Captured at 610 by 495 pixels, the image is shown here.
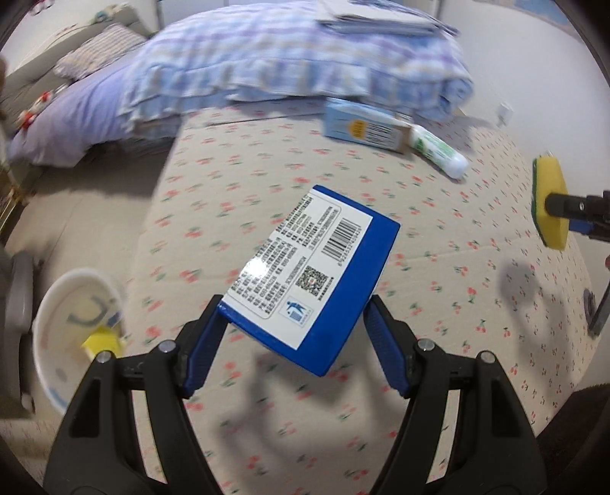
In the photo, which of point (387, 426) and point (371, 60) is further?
point (371, 60)

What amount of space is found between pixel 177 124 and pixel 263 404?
0.538 meters

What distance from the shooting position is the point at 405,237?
0.219 m

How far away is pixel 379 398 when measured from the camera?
140 millimetres

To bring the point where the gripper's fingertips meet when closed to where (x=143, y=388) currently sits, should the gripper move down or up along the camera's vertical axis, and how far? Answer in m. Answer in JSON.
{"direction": "down", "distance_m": 0.018}

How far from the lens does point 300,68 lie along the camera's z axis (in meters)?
0.276

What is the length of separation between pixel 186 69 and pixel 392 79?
34.3 centimetres

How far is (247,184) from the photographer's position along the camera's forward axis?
25.0 centimetres

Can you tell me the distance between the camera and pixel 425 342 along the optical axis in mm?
72

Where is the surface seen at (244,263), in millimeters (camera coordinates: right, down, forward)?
(-44, 20, 199)

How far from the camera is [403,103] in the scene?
311mm

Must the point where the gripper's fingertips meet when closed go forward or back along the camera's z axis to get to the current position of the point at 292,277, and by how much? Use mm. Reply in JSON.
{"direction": "back", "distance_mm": 24}

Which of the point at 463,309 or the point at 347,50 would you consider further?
the point at 347,50

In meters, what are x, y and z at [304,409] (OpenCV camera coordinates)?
(0.006, 0.123, 0.137)

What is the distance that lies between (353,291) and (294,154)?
221 millimetres

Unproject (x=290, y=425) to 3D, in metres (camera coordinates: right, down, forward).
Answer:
(-0.004, 0.133, 0.130)

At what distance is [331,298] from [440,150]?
0.286m

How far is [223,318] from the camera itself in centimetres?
10.3

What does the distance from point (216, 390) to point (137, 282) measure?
123 millimetres

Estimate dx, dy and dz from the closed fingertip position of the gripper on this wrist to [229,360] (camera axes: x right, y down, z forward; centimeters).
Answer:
(-5.0, 5.6, 2.5)

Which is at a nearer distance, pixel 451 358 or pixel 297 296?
pixel 451 358

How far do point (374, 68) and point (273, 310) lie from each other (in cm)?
35.5

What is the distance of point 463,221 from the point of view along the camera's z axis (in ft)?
0.768

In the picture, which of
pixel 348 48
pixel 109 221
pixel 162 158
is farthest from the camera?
pixel 162 158

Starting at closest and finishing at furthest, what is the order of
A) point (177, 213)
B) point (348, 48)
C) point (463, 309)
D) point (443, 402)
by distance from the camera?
1. point (443, 402)
2. point (463, 309)
3. point (177, 213)
4. point (348, 48)

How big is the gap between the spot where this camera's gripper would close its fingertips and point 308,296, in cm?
3.1

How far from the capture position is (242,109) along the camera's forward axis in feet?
1.073
